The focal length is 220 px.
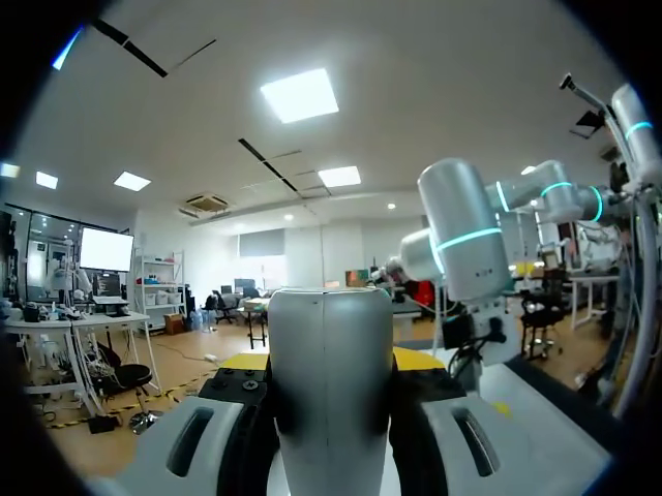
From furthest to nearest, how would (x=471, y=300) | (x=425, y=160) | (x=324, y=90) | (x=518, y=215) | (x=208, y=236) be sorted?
(x=208, y=236) > (x=518, y=215) > (x=425, y=160) > (x=324, y=90) > (x=471, y=300)

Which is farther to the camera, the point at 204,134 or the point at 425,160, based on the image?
the point at 425,160

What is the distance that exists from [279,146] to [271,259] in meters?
3.245

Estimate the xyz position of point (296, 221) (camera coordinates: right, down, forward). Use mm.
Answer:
(-940, -800, 5048)

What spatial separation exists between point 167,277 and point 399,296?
4.612 metres

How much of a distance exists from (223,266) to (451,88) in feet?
19.893

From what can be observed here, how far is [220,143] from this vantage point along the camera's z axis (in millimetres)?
2060

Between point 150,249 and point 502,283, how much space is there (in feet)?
16.650

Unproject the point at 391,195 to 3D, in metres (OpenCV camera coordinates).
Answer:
(1.070, -1.165, 4.058)

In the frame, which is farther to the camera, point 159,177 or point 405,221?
point 405,221

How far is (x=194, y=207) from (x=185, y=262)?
144.5 cm

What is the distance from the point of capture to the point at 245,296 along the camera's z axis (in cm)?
470.3

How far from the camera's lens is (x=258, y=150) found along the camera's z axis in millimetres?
2384

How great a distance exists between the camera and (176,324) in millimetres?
3283

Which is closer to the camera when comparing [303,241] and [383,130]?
[383,130]

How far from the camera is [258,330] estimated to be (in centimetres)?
376.5

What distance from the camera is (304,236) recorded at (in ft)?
16.804

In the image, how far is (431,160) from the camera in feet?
9.353

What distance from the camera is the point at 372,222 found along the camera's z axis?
16.314ft

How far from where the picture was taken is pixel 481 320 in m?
0.214

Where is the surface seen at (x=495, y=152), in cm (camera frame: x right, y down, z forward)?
(236.6, -153.5, 233.8)

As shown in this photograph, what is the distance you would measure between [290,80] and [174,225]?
434.5cm

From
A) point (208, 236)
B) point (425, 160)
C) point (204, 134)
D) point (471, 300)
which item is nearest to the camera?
point (471, 300)
